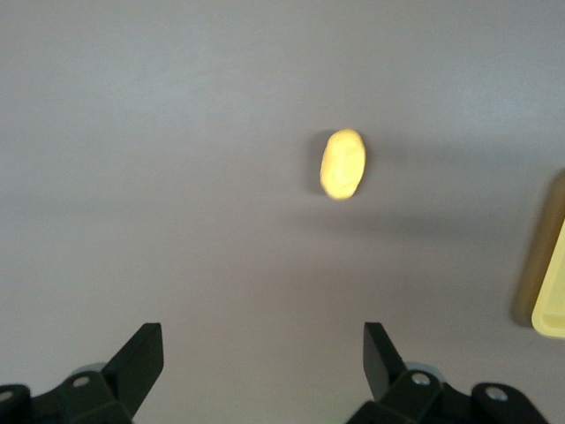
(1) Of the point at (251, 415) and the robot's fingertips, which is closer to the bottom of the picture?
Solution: The point at (251, 415) is closer to the bottom edge than the robot's fingertips.
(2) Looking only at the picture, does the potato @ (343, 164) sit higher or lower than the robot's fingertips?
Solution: In the picture, the potato @ (343, 164) appears higher than the robot's fingertips.
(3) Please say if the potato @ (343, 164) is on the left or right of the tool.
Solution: I'd say right.
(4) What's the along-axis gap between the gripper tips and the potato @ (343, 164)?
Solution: Still 0.274 m.
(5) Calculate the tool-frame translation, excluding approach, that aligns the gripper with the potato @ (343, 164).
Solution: Shift 0.083 m right and 0.102 m up.
